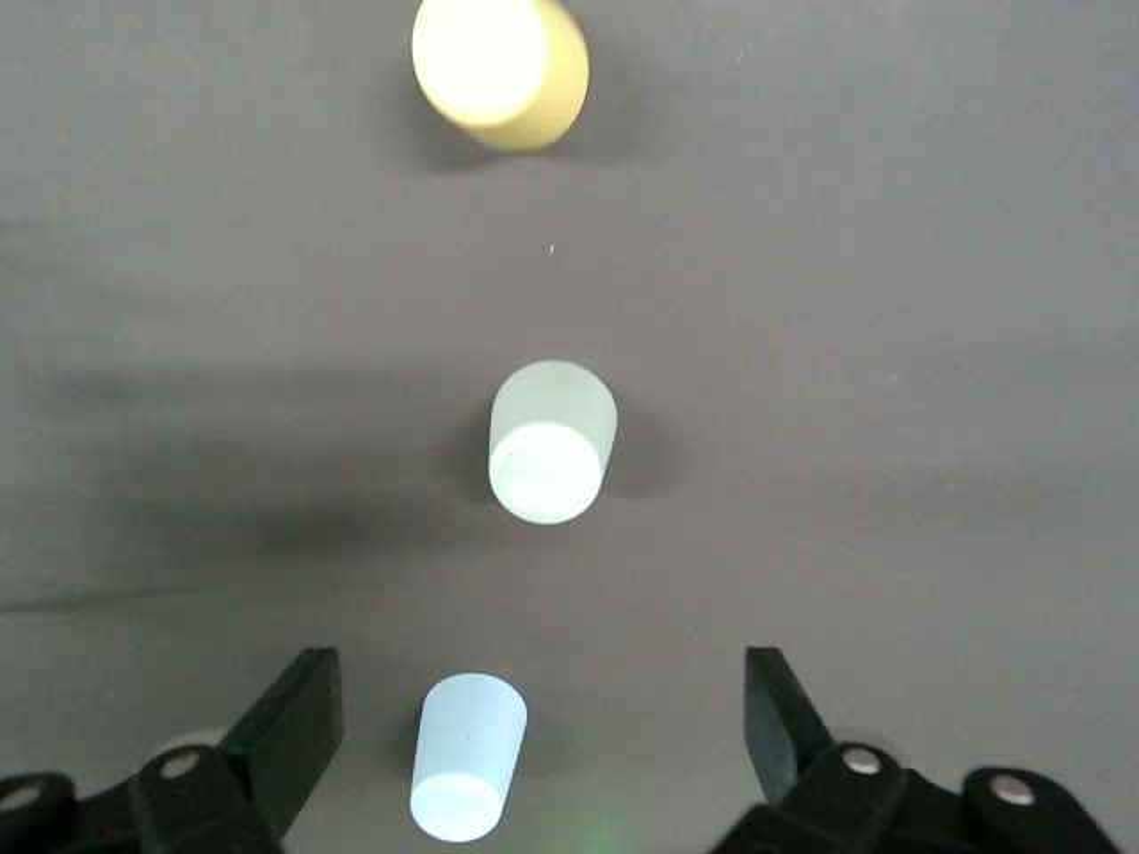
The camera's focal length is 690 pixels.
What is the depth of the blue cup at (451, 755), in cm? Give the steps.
Real span: about 6.7 cm
Edges: (415, 748), (515, 768)
Span in pixels = sqrt((515 - 415)^2 + (768 - 748)^2) = 102 px
Distance = focal length * real span / span in pixels = 690 * 6.7 / 102 = 45.3 cm
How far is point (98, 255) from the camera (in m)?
0.39
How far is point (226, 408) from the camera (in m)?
0.42
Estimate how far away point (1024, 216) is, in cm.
38.2
